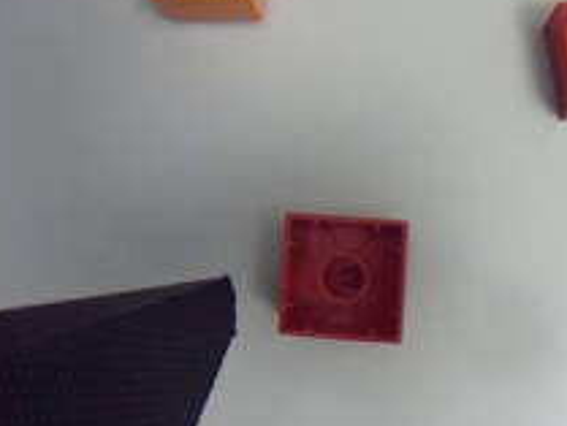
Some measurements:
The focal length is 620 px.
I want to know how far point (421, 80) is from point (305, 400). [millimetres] approximately 102 millimetres
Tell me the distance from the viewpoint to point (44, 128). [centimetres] approximately 20.2 centimetres
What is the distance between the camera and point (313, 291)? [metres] approximately 0.168 metres
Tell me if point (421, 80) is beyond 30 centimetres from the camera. no
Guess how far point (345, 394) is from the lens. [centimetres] approximately 17.6 centimetres
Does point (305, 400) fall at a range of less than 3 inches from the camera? no
